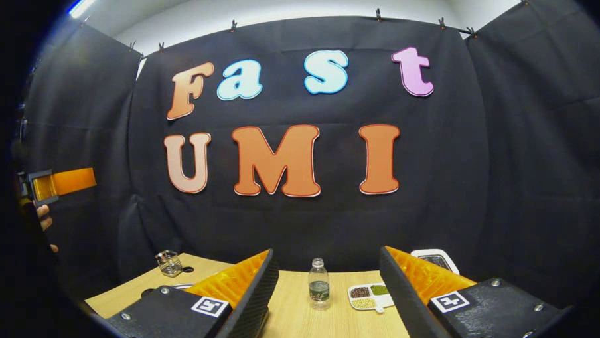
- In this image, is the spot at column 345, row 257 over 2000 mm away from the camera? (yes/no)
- no
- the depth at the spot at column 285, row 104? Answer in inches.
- 32.3 in
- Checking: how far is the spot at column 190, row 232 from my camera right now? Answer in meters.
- 0.886 m
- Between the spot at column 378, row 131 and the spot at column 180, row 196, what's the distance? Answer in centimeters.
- 93.8 cm
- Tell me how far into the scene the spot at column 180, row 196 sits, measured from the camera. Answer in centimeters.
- 89.2 cm
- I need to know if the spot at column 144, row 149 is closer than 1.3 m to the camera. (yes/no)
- yes
